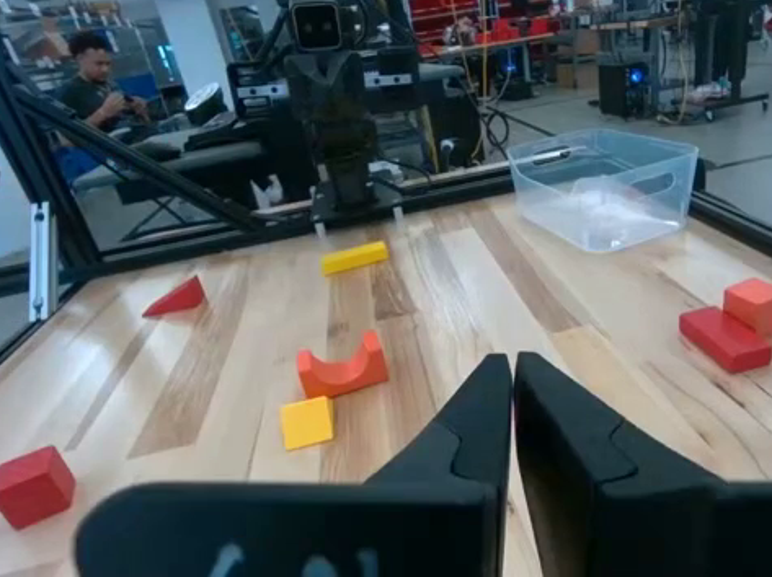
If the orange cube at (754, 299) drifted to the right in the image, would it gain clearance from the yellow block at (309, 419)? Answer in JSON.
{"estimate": "yes"}
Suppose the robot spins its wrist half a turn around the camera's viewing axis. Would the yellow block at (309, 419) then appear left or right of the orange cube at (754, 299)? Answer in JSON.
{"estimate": "right"}
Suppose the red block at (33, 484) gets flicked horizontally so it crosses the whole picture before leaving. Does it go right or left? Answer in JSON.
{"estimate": "right"}
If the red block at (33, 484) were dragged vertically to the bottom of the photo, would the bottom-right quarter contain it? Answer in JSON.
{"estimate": "no"}
